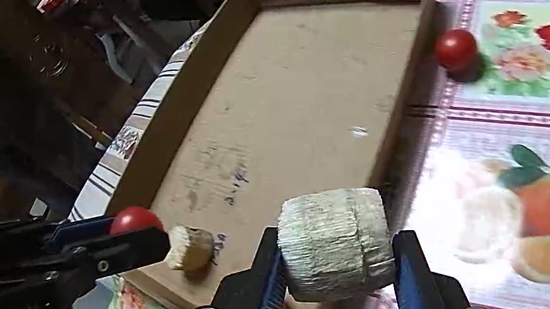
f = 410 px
Does a 70 millimeters opening suffice to grasp the small tomato seen at [457, 50] across its width? Yes or no? Yes
